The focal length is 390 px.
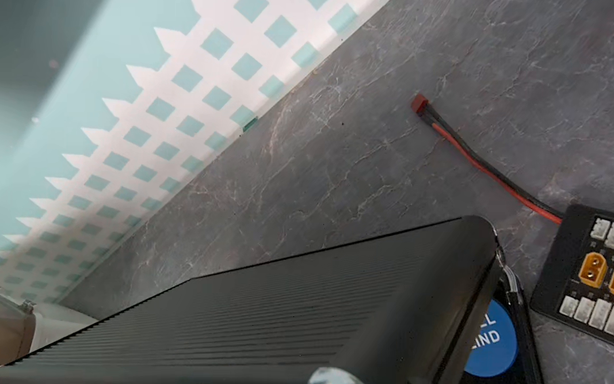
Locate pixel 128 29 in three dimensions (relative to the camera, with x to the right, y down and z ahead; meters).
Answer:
(-0.206, -0.173, 0.424)

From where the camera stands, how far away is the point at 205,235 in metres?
0.520

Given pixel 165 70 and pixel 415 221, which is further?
pixel 165 70

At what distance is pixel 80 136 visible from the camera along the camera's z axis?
0.513 metres

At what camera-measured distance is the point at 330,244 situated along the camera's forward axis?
15.40 inches

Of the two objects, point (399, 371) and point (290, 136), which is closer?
point (399, 371)

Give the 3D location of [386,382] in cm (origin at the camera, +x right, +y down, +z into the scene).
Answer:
(1.8, 4.3, 9.5)

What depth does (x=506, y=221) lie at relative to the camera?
0.302m

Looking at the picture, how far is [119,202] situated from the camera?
638mm

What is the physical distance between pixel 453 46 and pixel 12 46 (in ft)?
1.520

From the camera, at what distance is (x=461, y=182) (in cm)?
33.2

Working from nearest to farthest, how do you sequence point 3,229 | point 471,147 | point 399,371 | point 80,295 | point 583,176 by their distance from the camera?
1. point 399,371
2. point 583,176
3. point 471,147
4. point 3,229
5. point 80,295

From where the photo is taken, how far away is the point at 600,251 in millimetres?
251

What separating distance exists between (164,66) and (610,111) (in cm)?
43.3

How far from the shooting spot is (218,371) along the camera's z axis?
115 millimetres

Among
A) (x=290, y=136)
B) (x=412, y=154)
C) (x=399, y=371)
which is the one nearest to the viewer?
(x=399, y=371)

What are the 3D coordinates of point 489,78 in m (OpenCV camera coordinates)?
(0.148, -0.087, 0.345)

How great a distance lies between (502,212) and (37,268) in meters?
0.819

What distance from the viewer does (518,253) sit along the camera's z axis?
0.291 metres

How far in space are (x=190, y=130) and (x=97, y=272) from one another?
0.350 meters

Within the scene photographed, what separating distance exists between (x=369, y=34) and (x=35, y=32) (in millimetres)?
368

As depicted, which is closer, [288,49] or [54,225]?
[288,49]

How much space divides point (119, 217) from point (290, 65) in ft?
1.331
